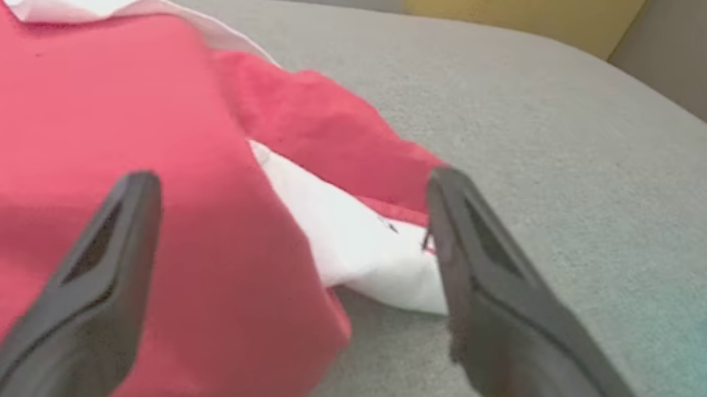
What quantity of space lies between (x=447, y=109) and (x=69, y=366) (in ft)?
1.059

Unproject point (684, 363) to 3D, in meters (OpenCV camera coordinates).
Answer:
(0.129, 0.064, 0.280)

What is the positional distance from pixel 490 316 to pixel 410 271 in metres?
0.132

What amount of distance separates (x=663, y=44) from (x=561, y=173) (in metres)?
0.630

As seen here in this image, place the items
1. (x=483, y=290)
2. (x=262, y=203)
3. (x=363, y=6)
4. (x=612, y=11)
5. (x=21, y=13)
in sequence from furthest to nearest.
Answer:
(x=612, y=11), (x=363, y=6), (x=21, y=13), (x=262, y=203), (x=483, y=290)

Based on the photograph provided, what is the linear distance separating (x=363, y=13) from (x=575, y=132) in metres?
0.169

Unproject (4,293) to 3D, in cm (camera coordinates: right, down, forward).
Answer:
(-7.2, 2.0, 13.6)

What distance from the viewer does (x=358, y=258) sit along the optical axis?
200 millimetres

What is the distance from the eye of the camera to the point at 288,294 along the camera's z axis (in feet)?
0.493

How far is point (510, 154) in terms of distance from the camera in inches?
14.12

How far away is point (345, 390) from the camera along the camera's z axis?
0.198 meters

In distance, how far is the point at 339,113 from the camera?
0.772 ft

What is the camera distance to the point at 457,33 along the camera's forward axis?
20.76 inches

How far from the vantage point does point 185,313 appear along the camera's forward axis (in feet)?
0.468

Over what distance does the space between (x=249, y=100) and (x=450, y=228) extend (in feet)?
0.505

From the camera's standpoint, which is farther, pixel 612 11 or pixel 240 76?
pixel 612 11

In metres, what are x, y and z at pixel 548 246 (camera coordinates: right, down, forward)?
(0.082, 0.020, 0.298)

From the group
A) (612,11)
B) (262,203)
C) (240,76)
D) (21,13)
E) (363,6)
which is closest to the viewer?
(262,203)

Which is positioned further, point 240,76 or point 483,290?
point 240,76

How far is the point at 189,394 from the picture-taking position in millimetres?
148

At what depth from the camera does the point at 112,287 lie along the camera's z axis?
0.257 feet

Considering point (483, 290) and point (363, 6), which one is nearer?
point (483, 290)

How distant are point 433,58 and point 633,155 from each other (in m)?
0.136
